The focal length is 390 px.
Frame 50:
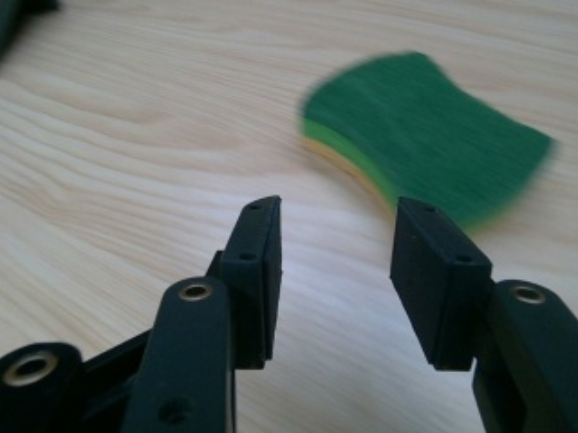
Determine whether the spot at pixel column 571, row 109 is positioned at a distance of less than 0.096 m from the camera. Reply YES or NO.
NO.
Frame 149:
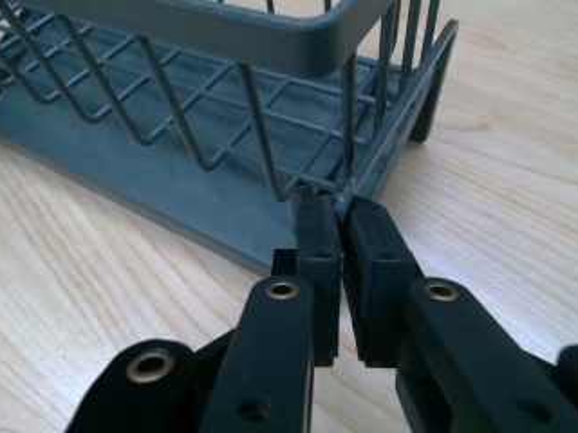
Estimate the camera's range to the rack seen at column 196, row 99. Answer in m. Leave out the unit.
0.176
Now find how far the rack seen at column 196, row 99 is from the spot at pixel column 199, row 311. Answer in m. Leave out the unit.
0.091
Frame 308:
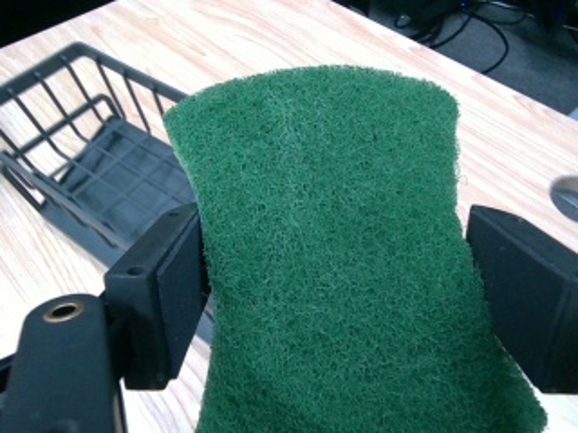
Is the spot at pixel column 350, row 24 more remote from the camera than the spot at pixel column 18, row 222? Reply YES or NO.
YES.
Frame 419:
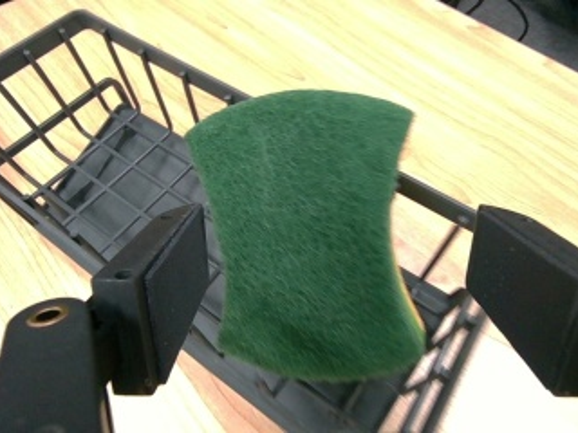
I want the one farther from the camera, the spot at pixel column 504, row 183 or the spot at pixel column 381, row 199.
spot at pixel column 504, row 183
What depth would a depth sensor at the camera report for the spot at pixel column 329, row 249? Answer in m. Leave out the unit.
0.127
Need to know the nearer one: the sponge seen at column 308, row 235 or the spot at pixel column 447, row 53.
sponge seen at column 308, row 235
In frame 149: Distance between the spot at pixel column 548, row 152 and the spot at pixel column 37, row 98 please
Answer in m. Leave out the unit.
0.236
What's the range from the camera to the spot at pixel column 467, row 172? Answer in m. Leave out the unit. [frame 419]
0.270
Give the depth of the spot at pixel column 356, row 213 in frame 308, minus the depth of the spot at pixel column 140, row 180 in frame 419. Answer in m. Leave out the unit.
-0.148
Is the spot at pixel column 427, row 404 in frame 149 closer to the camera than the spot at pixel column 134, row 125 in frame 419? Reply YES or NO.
YES.
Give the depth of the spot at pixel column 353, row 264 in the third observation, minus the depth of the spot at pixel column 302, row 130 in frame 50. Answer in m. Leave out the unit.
-0.107
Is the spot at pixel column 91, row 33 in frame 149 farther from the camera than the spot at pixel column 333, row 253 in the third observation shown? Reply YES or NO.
YES.
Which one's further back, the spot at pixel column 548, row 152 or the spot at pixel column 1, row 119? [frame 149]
spot at pixel column 1, row 119
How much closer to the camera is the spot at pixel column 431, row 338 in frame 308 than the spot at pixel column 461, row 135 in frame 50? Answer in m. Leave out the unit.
0.087
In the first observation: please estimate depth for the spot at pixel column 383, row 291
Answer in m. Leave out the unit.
0.154
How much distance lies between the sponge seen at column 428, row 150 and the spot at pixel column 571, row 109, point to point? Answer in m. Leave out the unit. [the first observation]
0.111
